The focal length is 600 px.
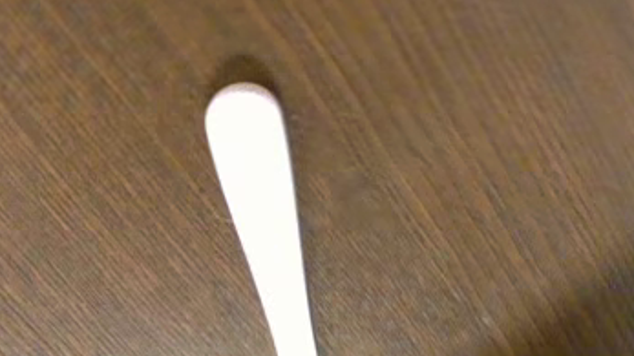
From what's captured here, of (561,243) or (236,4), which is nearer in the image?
(236,4)

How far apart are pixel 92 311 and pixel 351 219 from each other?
8.4 centimetres

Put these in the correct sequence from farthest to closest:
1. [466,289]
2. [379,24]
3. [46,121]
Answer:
[466,289], [379,24], [46,121]

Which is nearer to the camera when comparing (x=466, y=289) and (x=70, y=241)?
(x=70, y=241)

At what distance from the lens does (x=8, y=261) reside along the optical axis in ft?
0.534

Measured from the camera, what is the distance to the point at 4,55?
0.512ft

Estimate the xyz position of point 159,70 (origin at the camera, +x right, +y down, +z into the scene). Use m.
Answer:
(-0.045, -0.030, 0.167)

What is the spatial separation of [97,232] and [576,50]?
0.533ft

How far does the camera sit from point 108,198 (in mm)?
168

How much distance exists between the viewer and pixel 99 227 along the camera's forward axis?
0.168 meters

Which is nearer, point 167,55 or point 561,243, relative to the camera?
point 167,55

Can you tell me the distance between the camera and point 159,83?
168mm

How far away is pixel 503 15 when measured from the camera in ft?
0.634

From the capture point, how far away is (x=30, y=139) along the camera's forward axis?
16.0 centimetres

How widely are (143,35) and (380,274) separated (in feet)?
0.340

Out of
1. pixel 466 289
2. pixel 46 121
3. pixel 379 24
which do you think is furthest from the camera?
pixel 466 289

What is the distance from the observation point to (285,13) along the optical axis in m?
0.175

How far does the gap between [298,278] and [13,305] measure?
8.5cm

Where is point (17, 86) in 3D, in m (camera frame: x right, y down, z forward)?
(-0.082, -0.025, 0.158)

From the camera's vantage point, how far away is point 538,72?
19.9 cm

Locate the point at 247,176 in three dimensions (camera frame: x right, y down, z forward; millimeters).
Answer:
(-21, 0, 175)

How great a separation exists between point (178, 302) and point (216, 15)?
0.281ft

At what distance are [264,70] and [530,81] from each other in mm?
88
